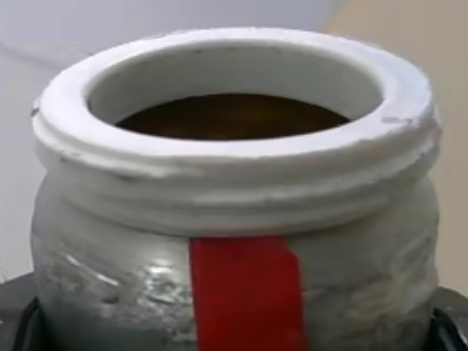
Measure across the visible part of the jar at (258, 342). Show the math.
True size ≈ 4.0 cm
Edge pixels: (55, 340), (423, 345)
Size in pixels = √((423 - 55)² + (345 - 340)²) = 368 px
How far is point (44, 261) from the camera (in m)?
0.075
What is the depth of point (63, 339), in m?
0.077
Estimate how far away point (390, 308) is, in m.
0.068
